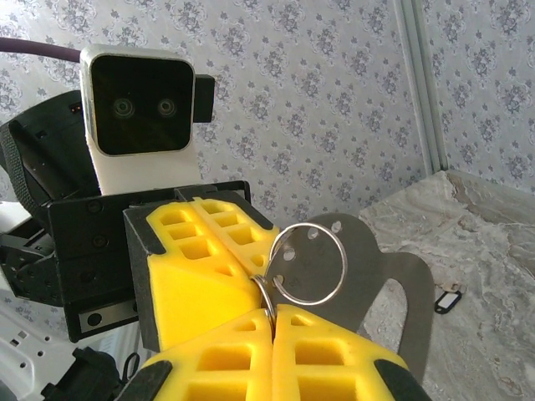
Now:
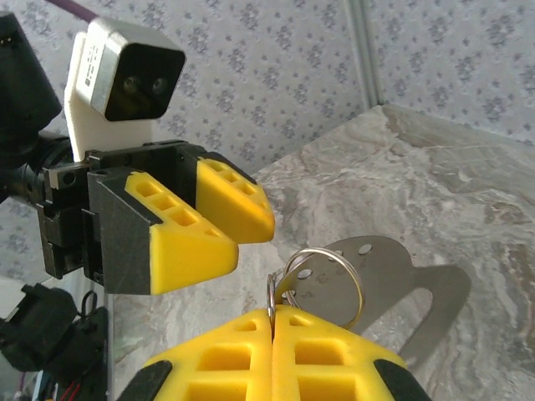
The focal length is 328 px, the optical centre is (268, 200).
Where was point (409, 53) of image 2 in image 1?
[478, 120]
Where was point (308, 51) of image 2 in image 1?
[367, 116]
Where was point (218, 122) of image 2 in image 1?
[273, 183]
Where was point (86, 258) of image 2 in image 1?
moved
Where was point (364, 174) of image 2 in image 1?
[428, 249]
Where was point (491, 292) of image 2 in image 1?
out of view
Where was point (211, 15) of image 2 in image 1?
[274, 84]
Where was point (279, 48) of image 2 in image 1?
[338, 113]
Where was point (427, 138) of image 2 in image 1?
[503, 212]
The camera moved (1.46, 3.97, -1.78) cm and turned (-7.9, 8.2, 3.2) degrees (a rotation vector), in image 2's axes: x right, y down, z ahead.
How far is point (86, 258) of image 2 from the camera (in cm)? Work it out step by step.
Match in image 1: it moved, so can't triangulate
Depth by eye ~ 17.1 cm
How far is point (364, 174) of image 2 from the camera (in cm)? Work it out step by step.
Match in image 1: (428, 249)
Lens distortion: small
With the camera's turn undone = (428, 249) rotated by (7.9, -8.2, -3.2) degrees = (373, 195)
Shift in y = 195 - 174 = 21 px
Pixels from centre = 195 - 200 = -5 px
Depth = (focal length * move down - pixels from centre * move ahead) / shift = (328 * 3.97 - (-5) * (-1.78)) / 21 = (1302.16 - 8.9) / 21 = 1293.26 / 21 = 61.6 cm
